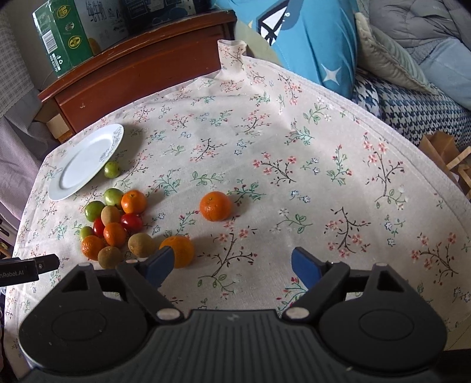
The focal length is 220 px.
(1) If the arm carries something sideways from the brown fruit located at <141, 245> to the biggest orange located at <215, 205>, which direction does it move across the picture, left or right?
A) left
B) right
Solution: B
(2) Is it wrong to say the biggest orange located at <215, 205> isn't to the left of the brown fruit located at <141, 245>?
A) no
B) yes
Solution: A
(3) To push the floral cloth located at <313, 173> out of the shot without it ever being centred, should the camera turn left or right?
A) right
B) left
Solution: B
